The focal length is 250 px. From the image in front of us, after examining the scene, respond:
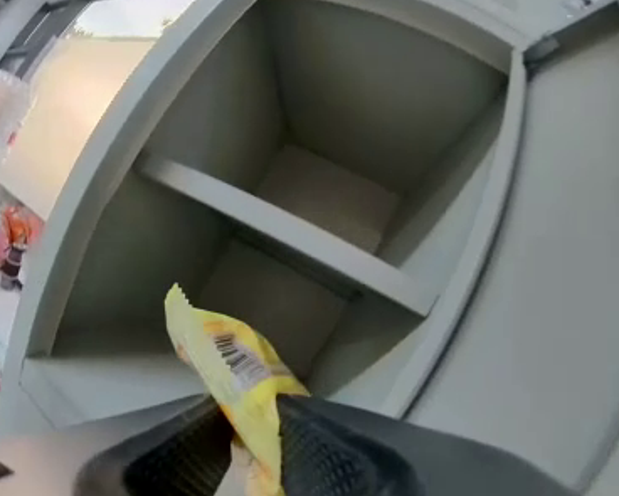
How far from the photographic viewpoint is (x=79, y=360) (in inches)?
6.52

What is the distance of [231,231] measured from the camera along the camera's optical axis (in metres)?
0.51

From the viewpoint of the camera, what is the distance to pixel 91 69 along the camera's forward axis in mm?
1037

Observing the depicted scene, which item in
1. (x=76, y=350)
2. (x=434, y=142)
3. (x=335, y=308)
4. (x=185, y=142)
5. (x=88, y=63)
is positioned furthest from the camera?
(x=88, y=63)

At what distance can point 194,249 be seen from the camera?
379 mm

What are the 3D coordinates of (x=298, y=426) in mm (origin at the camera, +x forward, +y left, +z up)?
(82, 2, -66)

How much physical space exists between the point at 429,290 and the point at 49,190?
167.9 centimetres

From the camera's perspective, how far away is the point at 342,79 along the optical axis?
303 millimetres

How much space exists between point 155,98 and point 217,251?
0.36 metres

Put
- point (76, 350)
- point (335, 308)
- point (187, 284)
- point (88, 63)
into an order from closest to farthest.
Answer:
point (76, 350), point (187, 284), point (335, 308), point (88, 63)

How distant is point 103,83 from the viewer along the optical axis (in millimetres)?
1009

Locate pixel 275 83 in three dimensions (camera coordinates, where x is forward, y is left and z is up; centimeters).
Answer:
(36.7, 4.6, 26.4)

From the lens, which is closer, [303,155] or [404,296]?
[404,296]

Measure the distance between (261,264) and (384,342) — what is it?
34.2 centimetres

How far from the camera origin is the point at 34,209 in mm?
916

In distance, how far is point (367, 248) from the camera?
53.2 centimetres

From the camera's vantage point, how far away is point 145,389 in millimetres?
202

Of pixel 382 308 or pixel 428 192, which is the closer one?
pixel 382 308

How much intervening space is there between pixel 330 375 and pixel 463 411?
0.27 m

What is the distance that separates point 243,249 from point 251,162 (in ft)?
0.61

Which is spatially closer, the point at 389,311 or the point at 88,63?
the point at 389,311

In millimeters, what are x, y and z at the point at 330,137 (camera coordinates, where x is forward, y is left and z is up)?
(464, -43, 207)

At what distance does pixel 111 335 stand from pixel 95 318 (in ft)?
0.13
